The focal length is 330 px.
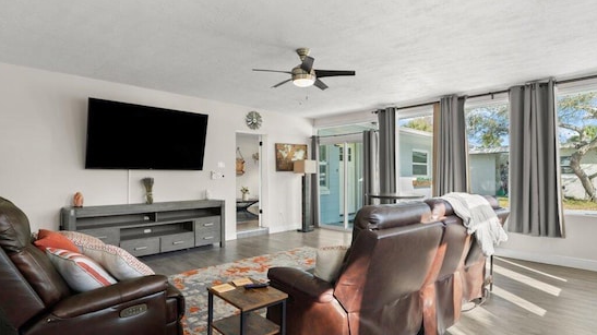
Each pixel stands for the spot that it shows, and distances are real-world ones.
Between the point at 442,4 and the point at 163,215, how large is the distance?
478 cm

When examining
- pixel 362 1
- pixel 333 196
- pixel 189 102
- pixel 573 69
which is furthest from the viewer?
pixel 333 196

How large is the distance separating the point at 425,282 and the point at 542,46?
2.90 meters

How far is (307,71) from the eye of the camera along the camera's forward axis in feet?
11.5

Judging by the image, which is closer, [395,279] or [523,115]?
[395,279]

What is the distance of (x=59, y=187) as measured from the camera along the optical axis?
15.0ft

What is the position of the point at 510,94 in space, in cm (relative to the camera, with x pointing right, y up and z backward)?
(317, 109, -484)

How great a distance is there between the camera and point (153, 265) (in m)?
4.59

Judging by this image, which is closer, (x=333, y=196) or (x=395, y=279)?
(x=395, y=279)

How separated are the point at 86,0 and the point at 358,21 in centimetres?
220

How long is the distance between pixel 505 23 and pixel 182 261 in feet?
15.6

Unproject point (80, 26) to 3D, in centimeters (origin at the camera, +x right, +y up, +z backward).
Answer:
(-200, 129, -317)

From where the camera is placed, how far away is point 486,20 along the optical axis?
2872 mm

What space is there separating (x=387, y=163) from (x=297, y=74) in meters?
3.40

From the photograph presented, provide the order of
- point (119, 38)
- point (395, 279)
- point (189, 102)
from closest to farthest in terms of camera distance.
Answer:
point (395, 279), point (119, 38), point (189, 102)

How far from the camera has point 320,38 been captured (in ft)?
10.8

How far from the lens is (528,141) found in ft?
15.1

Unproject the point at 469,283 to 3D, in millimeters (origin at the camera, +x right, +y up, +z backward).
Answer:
(1608, -1083, -3021)

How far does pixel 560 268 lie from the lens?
4290 mm

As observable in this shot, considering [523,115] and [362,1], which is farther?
[523,115]

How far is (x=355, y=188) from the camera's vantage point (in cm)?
753

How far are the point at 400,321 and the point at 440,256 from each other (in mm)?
539

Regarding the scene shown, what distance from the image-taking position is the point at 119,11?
286cm
